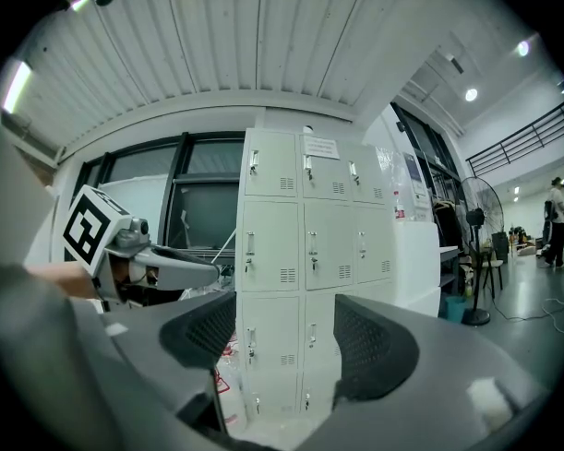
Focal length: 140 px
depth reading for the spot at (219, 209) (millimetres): 1440
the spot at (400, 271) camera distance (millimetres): 673
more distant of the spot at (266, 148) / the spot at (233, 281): spot at (233, 281)
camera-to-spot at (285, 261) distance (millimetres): 619
